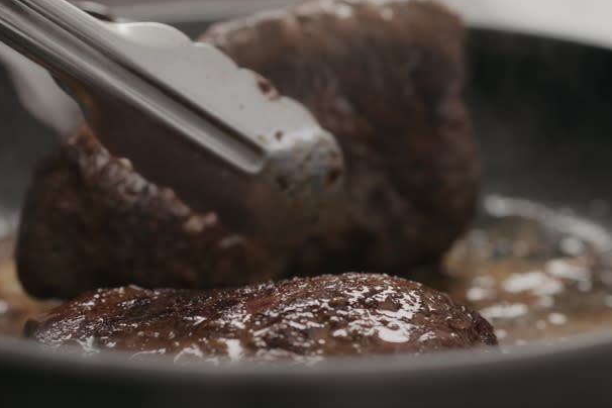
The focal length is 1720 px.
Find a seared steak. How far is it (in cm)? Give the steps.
Location: (268, 321)
Opposite edges: (25, 325), (486, 321)
Span in pixels = sqrt((486 - 25)^2 + (325 - 321)^2) = 461 px
Actual span: about 11.0 cm
Depth = focal length * actual span / span in pixels = 1720 * 11.0 / 461 = 41.0 cm
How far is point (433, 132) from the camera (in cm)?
55.5
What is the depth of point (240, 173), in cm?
48.8
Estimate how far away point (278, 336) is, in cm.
39.6
